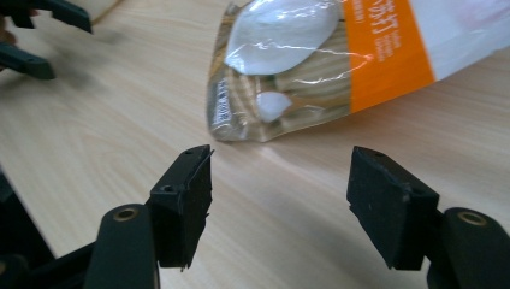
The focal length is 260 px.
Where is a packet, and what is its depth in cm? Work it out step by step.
Pixel: (318, 58)
Opposite edges: (211, 71), (457, 71)
Size in the image = 457 - 211 = 246 px
Physical size ≈ 15.9 cm
Distance = focal length · physical size / size in the image = 260 · 15.9 / 246 = 16.8 cm
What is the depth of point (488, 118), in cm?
13.8
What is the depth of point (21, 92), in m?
0.325
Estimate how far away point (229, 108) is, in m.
0.173
